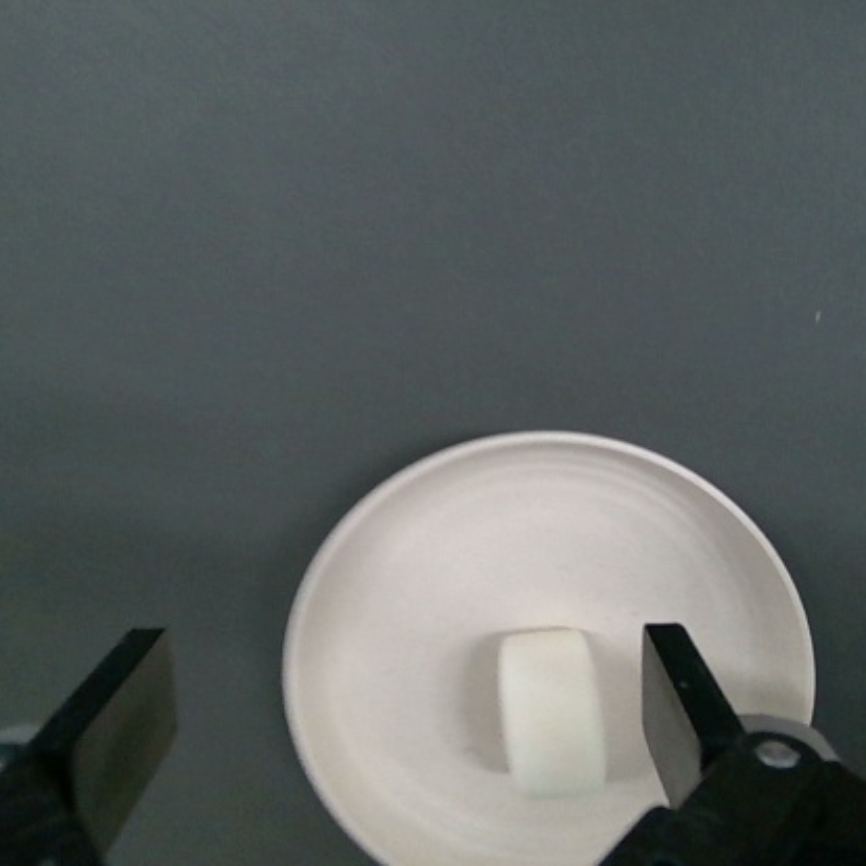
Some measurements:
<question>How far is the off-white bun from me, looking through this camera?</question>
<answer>Approx. 307 millimeters</answer>
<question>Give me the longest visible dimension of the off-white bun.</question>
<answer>Approx. 59 millimeters</answer>
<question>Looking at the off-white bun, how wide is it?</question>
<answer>Approx. 39 millimeters</answer>
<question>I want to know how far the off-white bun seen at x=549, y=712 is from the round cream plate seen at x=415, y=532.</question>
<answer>Approx. 85 millimeters</answer>
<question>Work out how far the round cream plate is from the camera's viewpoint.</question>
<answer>Approx. 310 millimeters</answer>
